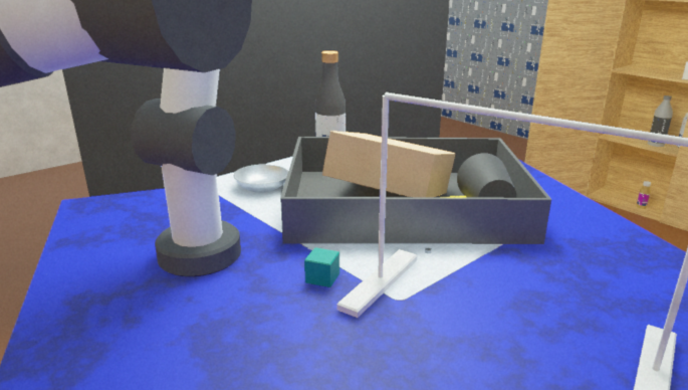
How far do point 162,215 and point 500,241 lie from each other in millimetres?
553

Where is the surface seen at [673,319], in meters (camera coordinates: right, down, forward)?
(0.323, 0.121, 0.507)

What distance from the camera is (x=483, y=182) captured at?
0.838 metres

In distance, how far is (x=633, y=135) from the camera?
18.66 inches

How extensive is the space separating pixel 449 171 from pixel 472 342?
41.8 cm

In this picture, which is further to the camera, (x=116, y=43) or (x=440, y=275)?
(x=440, y=275)

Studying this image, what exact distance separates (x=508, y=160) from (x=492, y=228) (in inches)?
9.00

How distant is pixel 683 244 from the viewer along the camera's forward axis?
6.788 feet

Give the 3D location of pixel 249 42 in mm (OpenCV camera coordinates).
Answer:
(-222, -360, 1287)

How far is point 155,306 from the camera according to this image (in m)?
0.671

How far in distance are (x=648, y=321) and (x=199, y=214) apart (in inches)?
22.94

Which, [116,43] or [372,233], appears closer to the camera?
[116,43]

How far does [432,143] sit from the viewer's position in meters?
1.054

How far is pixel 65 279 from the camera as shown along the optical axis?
0.728 meters

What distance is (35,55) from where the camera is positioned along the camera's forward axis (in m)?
0.313

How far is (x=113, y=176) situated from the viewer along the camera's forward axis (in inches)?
51.61

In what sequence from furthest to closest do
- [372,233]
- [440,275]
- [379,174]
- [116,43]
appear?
[379,174], [372,233], [440,275], [116,43]
